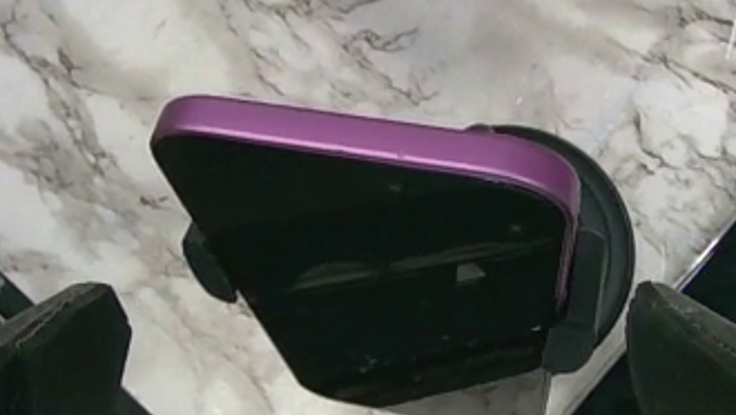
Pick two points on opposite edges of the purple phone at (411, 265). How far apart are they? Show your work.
Physical span ≈ 6.8 cm
Endpoints: (205, 239), (563, 285)
Span in the image = √((563 - 205)² + (285 - 239)²) = 361 px
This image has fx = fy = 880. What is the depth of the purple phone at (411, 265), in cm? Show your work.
Depth = focal length × physical span / span in the image = 880 × 6.8 / 361 = 16.6 cm
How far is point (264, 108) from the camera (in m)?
0.14
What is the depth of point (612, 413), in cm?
36.0
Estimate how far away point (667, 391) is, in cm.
12.7
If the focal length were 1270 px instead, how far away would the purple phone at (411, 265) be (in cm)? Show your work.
Depth = focal length × physical span / span in the image = 1270 × 6.8 / 361 = 23.9 cm
